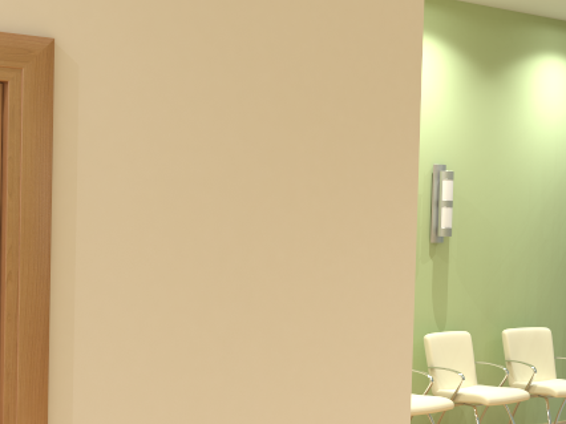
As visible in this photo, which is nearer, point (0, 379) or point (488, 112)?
point (0, 379)

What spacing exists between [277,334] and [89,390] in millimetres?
499

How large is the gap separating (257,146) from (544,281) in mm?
7097

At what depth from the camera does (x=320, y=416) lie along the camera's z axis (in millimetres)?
2900

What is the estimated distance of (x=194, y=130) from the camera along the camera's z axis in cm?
267

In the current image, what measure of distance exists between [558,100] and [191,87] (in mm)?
7315

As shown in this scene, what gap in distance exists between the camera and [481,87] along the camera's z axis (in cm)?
899

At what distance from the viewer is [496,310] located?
360 inches

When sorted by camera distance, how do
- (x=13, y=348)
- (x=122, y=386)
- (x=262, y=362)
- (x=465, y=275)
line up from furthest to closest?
1. (x=465, y=275)
2. (x=262, y=362)
3. (x=122, y=386)
4. (x=13, y=348)

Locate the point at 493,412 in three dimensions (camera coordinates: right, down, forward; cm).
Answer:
(166, 158, 917)

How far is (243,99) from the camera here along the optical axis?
2.74m

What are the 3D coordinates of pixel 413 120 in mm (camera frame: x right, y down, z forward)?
(341, -238, 3060)

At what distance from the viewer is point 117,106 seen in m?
2.55

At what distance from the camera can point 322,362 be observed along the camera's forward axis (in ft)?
9.51

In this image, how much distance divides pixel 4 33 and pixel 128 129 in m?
0.33

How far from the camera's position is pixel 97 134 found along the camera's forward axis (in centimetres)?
253

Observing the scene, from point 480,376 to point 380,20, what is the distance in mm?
6467

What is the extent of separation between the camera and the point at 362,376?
117 inches

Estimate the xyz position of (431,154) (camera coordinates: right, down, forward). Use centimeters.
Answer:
(110, -42, 869)

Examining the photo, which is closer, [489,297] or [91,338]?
[91,338]

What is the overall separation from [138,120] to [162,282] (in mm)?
360

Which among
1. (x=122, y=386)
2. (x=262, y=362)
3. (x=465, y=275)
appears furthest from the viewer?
(x=465, y=275)

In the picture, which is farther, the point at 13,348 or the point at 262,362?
the point at 262,362
